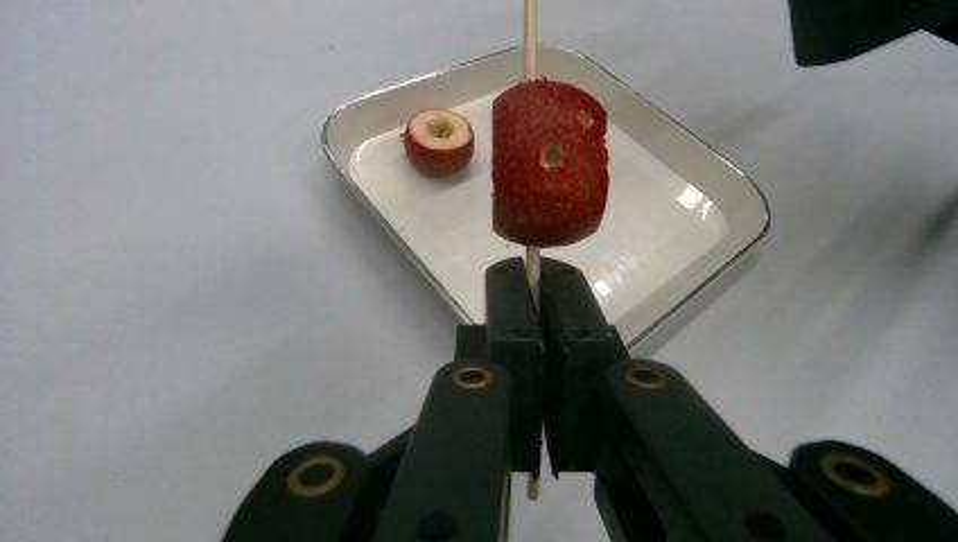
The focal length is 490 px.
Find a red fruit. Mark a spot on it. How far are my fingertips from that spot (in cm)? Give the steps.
Where the fingertips would meet: pixel (521, 303), depth ≈ 11.4 cm
Red fruit: pixel (550, 118), depth ≈ 8.4 cm
Forward = object depth - fingertip depth = 8.4 - 11.4 = -3.0 cm
Right of the fingertips ≈ 0.3 cm
Down from the fingertips ≈ -3.4 cm
Total distance = √(forward² + right² + down²) = √((-3.0)² + 0.3² + (-3.4)²) = 4.5 cm
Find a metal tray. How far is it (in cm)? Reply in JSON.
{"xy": [687, 211], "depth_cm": 22.3}
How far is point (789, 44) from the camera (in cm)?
34.4
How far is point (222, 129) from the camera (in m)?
0.214
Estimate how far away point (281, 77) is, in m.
0.241
